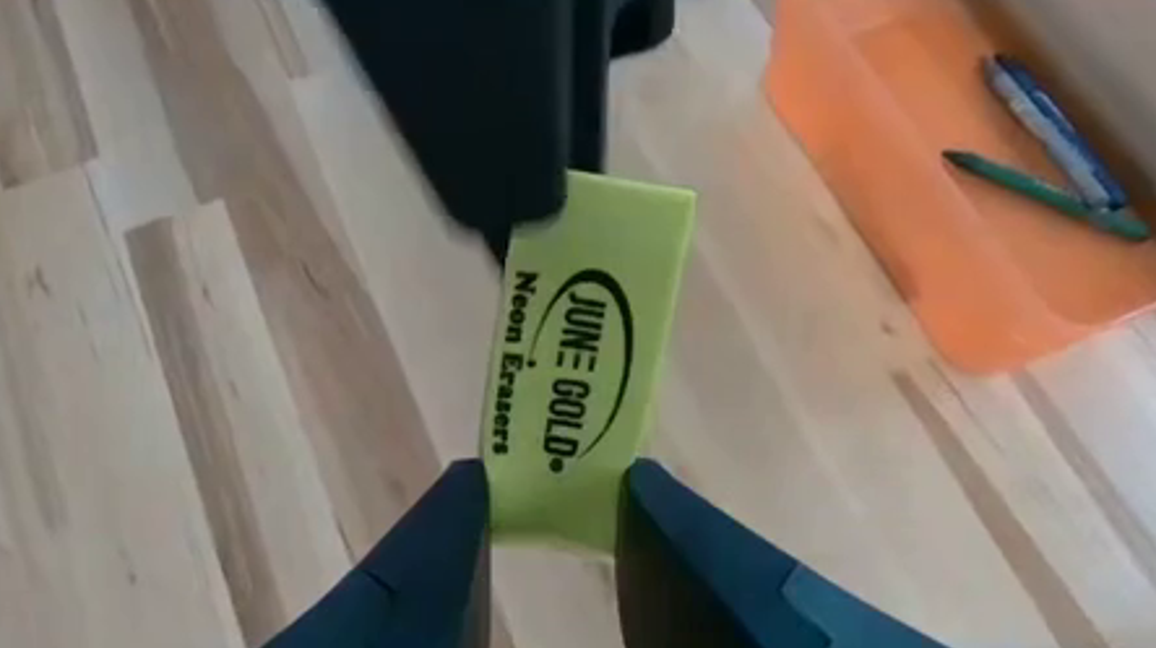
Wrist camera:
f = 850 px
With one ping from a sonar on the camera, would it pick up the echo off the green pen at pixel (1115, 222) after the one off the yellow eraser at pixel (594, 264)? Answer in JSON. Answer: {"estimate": "yes"}
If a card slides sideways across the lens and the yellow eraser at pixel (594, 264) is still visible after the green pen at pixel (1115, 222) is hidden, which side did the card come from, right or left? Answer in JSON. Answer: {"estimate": "right"}
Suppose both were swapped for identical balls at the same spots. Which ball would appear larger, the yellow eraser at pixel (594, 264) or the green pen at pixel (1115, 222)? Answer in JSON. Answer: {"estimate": "the yellow eraser"}
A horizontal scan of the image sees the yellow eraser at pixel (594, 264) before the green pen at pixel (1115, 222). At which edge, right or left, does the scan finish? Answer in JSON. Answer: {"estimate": "right"}
